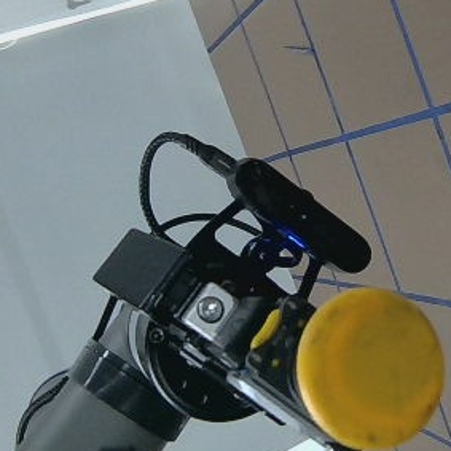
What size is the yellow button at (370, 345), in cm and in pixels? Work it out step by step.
Physical size ≈ 5.7 cm
Edge pixels: (370, 289), (370, 448)
Size in pixels = 448 - 289 = 159 px
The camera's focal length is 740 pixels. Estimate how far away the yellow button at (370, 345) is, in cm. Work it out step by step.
Depth = focal length × physical size / size in pixels = 740 × 5.7 / 159 = 26.5 cm
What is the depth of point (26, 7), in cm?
151.8
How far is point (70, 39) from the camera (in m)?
1.567
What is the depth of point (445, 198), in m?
0.851
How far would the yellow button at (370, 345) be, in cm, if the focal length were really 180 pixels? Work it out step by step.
Depth = focal length × physical size / size in pixels = 180 × 5.7 / 159 = 6.5 cm
